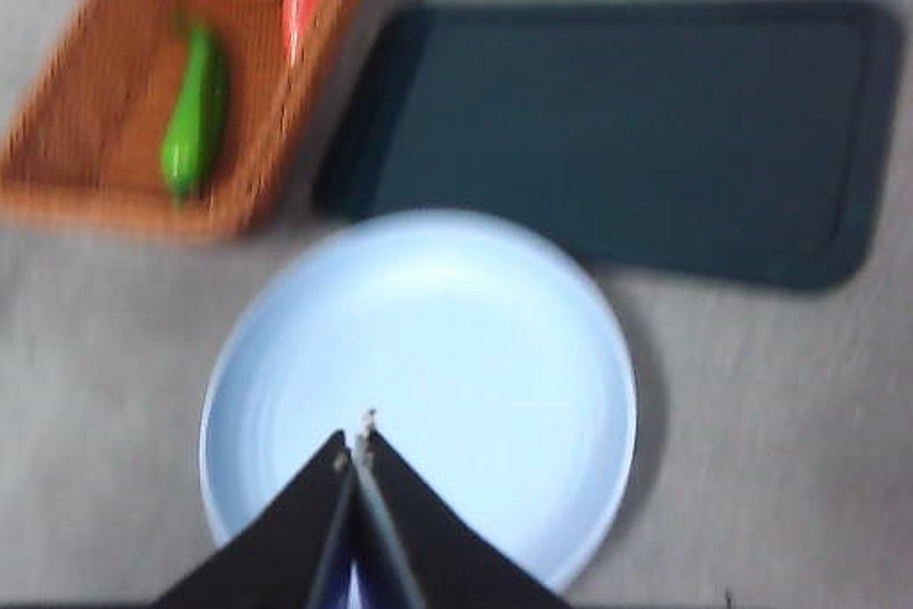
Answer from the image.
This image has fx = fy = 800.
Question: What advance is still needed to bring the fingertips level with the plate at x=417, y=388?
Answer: Estimated 23.7 cm.

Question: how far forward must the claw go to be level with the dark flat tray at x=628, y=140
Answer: 29.1 cm or so.

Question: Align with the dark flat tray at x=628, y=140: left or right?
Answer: Looks like right.

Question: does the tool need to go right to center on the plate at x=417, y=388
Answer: yep

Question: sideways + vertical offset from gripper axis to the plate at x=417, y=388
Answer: Go 2.9 cm to the right and 10.8 cm down.

